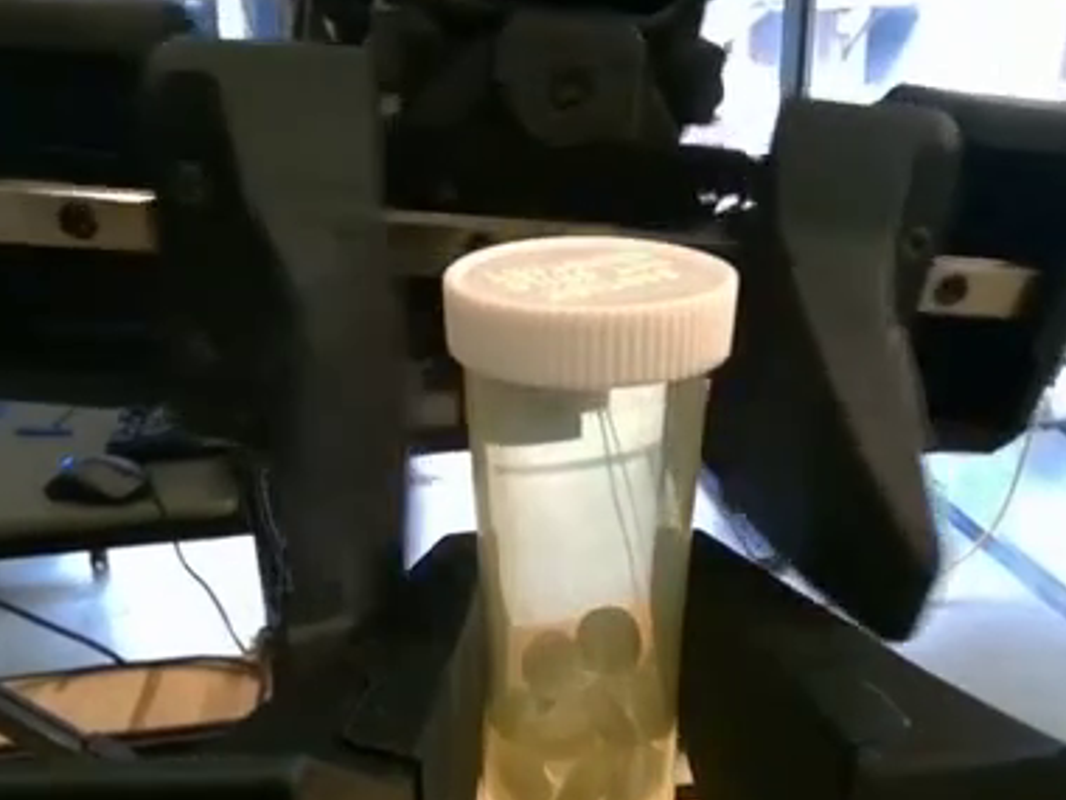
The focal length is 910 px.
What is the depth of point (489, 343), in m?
0.081
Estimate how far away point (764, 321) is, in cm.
11.4
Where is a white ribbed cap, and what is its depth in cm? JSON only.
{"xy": [579, 312], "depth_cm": 7.8}
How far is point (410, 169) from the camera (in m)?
0.144
